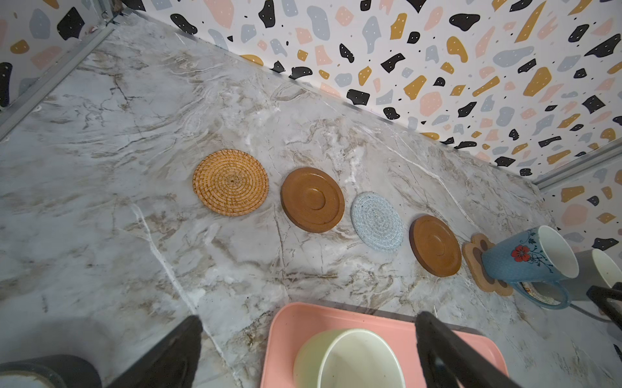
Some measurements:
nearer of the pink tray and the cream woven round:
The pink tray.
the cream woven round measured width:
10 centimetres.
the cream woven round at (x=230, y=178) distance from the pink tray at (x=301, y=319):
21 centimetres.
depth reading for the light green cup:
25 centimetres.
